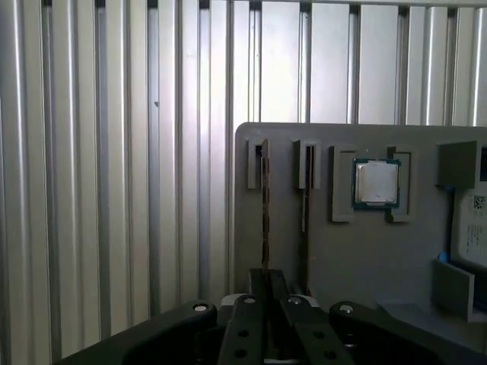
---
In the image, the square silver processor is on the right.
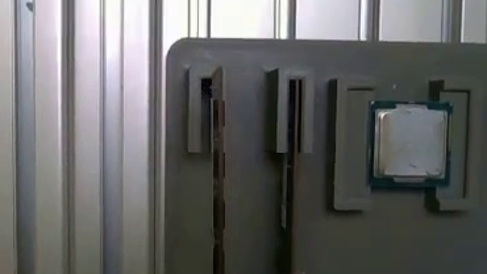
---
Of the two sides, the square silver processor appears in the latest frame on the right.
